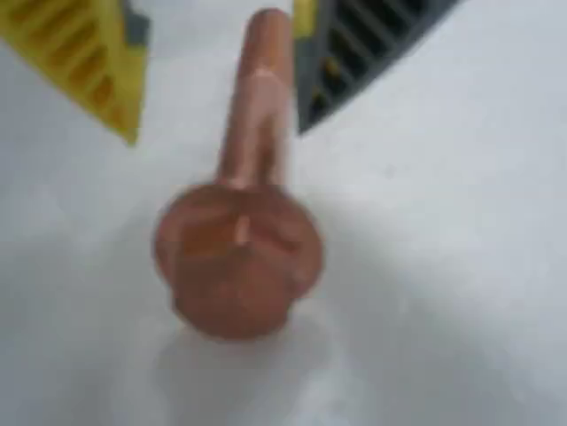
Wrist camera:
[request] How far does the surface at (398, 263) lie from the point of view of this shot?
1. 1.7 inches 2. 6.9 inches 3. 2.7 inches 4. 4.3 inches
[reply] 2
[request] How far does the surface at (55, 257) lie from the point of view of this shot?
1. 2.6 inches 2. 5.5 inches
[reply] 2
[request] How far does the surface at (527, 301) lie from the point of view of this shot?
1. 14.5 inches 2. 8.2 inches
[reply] 2
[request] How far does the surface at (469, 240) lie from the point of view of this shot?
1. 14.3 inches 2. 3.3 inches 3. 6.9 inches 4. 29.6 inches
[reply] 3
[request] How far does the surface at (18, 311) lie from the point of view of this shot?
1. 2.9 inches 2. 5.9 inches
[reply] 2
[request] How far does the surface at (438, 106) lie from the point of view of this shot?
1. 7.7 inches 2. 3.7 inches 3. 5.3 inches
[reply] 3
